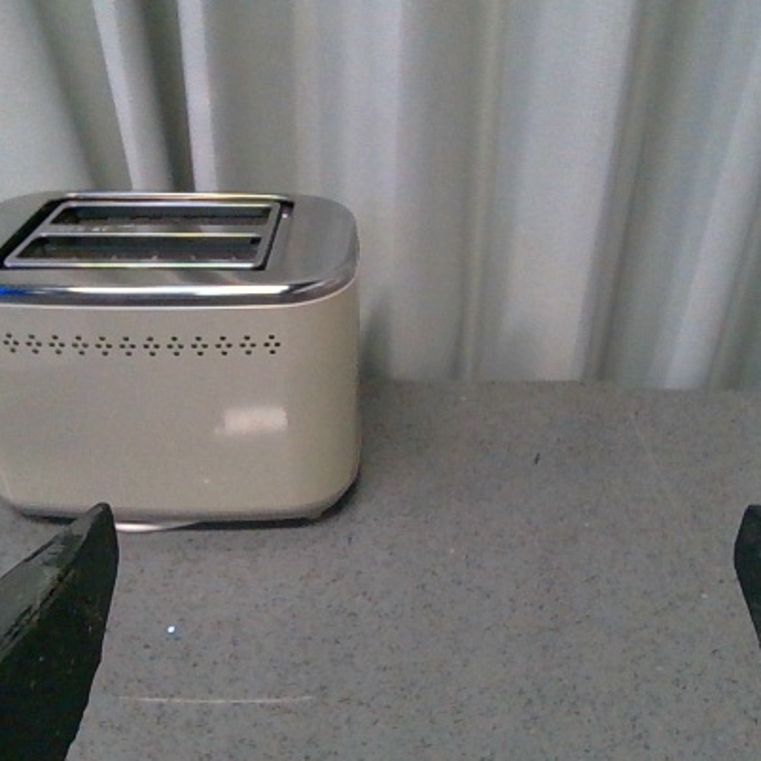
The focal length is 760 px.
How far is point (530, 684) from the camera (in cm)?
39.9
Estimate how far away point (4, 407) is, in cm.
44.5
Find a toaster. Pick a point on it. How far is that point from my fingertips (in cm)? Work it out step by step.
Where the fingertips would meet: pixel (408, 525), depth ≈ 10.0 cm
Toaster: pixel (152, 345), depth ≈ 41.6 cm
Forward = object depth − fingertip depth = 41.6 − 10.0 = 31.6 cm
Right of the fingertips ≈ -11.7 cm
Down from the fingertips ≈ -2.8 cm
Total distance = √(forward² + right² + down²) = √(31.6² + (-11.7)² + (-2.8)²) = 33.8 cm
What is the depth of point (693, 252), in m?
0.61
